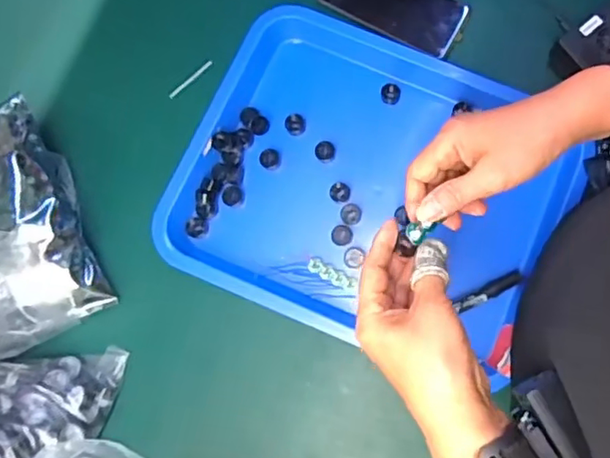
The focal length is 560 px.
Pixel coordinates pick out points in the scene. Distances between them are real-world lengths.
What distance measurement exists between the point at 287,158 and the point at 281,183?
0.03 meters

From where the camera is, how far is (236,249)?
1.985 ft

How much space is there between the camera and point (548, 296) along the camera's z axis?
374 mm

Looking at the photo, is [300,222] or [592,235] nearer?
[592,235]

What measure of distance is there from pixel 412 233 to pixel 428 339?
0.09 meters

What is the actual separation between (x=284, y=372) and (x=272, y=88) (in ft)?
0.98

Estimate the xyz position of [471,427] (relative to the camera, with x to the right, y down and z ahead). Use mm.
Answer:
(93, 110, 310)

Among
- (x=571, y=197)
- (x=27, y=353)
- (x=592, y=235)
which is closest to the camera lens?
(x=592, y=235)

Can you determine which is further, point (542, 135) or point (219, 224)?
point (219, 224)

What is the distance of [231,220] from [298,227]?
0.07 m

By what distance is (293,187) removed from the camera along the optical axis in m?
0.60

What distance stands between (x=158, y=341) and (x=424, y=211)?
33.8cm

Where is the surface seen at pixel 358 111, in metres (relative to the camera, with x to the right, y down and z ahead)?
(0.059, -0.129, 0.609)

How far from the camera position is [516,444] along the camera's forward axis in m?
0.30

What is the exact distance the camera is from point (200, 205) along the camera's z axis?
60.0 cm

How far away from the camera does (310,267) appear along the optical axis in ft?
1.90

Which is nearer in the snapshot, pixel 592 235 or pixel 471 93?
pixel 592 235

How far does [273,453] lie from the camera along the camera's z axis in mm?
572

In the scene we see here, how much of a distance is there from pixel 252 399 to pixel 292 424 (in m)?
0.05

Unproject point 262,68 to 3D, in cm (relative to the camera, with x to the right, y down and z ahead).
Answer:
(-4.4, -17.6, 62.1)

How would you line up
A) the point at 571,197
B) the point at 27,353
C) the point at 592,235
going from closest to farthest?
the point at 592,235 < the point at 571,197 < the point at 27,353

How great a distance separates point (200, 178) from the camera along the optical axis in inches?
23.44

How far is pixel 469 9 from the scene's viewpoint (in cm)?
61.1
